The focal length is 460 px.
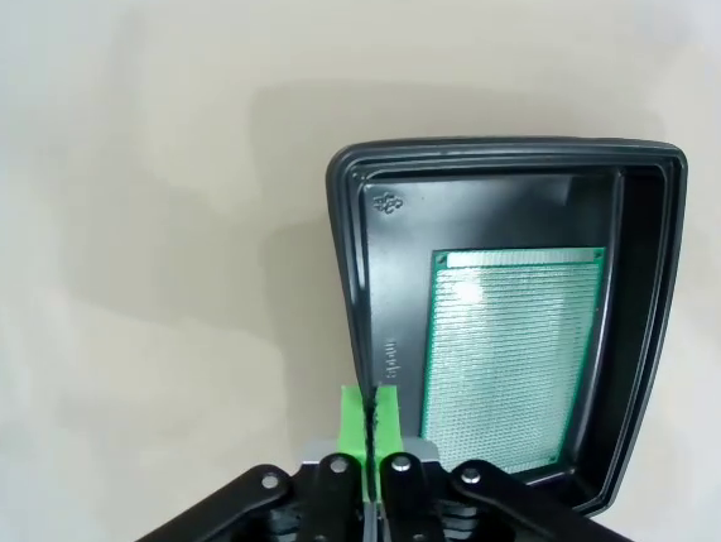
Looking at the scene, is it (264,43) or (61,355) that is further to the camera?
(61,355)

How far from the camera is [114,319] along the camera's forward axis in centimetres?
18.4

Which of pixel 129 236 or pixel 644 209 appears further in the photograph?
pixel 129 236

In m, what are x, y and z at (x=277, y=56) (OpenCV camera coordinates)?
(-0.031, -0.079, 0.154)

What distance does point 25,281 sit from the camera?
0.18 metres

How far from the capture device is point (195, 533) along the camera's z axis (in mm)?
82

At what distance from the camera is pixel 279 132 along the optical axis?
0.16 m

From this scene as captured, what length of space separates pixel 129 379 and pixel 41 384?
0.196 ft

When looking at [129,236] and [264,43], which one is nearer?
[264,43]

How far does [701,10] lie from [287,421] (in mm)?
281

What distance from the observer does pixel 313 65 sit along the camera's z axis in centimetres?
15.5

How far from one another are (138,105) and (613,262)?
19.9 cm

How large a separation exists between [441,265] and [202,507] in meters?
0.11

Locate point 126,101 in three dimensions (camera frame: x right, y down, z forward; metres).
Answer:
(-0.093, -0.067, 0.155)

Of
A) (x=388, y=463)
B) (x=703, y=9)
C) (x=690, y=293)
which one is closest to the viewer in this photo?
(x=388, y=463)

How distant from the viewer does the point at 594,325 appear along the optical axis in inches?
6.76

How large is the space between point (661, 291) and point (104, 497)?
1.004 feet

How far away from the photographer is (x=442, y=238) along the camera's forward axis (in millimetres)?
153

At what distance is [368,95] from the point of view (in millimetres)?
160

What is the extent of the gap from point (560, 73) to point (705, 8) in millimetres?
98

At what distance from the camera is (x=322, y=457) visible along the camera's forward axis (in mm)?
112

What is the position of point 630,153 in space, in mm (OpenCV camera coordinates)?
(89, -39, 129)

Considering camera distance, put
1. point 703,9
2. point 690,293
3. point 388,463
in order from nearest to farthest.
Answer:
point 388,463
point 703,9
point 690,293
